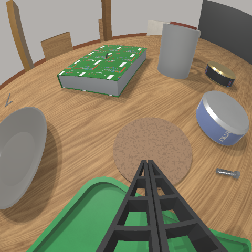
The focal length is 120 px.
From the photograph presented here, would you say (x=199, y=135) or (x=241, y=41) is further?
(x=241, y=41)

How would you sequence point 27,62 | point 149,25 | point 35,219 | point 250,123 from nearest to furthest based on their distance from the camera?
1. point 35,219
2. point 250,123
3. point 149,25
4. point 27,62

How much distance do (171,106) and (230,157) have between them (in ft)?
0.379

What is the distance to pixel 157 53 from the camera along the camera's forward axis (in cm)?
33.1

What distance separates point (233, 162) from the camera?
0.110m

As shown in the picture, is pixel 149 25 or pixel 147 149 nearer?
pixel 147 149

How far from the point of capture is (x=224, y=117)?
0.370 feet

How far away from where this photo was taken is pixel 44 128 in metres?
0.125

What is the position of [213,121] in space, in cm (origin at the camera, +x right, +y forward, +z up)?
(10.3, 11.7, 0.5)

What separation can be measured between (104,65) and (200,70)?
25.1 centimetres

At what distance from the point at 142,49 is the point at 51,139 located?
0.908ft

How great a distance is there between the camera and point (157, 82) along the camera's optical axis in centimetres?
21.7

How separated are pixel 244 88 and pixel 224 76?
13.0cm

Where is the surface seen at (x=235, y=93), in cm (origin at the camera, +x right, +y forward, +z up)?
(26.7, 20.6, 8.1)

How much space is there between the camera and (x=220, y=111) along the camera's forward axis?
0.119 m

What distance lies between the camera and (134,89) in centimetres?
20.1

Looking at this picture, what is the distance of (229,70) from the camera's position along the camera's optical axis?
0.698 feet
